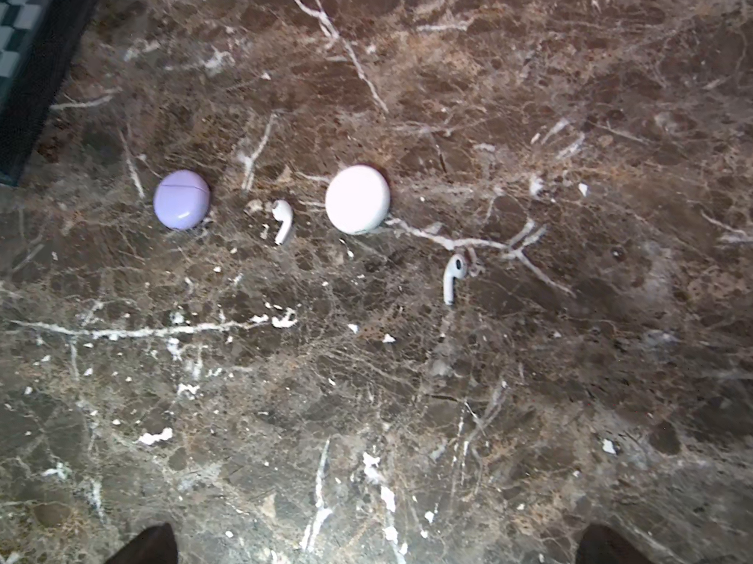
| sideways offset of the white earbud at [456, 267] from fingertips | right by 60 mm |
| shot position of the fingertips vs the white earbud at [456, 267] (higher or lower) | lower |
